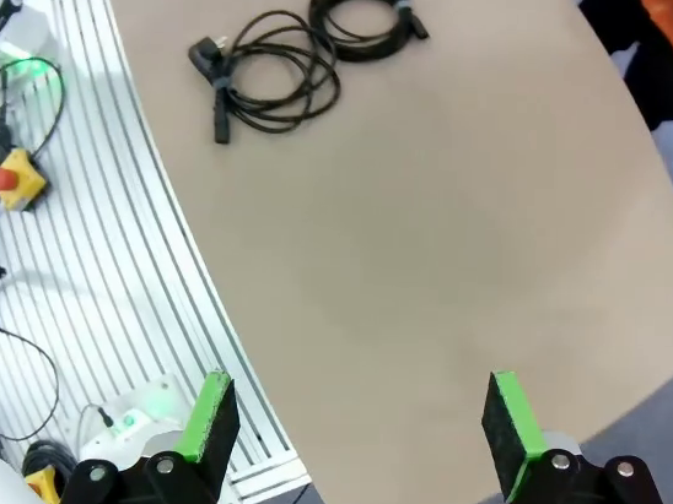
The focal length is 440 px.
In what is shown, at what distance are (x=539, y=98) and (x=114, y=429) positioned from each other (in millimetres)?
731

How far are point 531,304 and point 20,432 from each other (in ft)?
2.765

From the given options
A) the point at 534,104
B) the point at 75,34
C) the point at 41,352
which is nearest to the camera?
the point at 534,104

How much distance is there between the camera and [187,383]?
61.4 cm

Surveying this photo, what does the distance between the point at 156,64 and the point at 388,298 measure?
40.5 centimetres

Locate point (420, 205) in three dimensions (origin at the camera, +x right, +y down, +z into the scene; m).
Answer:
(0.092, -0.052, 0.486)

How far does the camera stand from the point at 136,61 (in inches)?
19.71

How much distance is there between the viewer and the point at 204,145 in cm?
49.2

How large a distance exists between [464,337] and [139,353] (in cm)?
46.7

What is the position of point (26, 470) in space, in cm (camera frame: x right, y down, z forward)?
(-55.2, 37.6, 58.3)

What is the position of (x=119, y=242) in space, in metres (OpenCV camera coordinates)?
(-0.332, -0.018, 0.632)

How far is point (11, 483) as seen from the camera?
0.862ft

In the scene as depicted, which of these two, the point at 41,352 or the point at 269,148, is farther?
the point at 41,352

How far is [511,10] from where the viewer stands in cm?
50.3

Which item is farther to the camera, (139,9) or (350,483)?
(139,9)

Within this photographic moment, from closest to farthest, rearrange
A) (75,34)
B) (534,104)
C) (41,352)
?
1. (534,104)
2. (41,352)
3. (75,34)

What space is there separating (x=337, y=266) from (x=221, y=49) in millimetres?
302

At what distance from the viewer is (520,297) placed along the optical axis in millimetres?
478

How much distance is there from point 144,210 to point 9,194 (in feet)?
0.794

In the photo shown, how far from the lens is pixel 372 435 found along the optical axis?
468 mm

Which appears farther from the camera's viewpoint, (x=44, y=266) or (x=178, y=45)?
(x=44, y=266)

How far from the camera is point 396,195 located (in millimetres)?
486

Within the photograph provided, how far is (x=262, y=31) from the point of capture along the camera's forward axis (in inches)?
19.75
